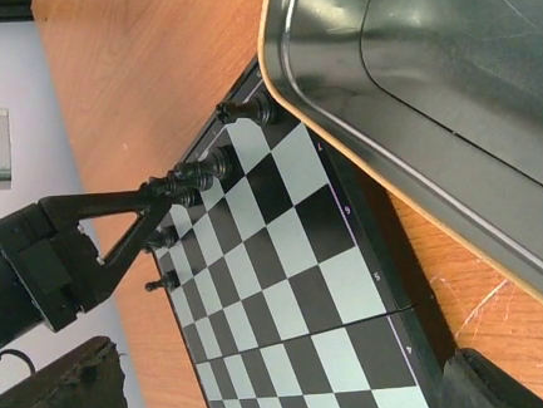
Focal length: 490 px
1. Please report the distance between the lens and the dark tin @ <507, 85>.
The distance between the camera and the dark tin @ <507, 85> comes out to 15.9 centimetres.
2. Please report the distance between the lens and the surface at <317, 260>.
The distance between the camera and the surface at <317, 260> comes out to 24.5 centimetres.
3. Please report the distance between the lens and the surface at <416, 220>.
The distance between the camera and the surface at <416, 220> comes out to 20.8 centimetres.
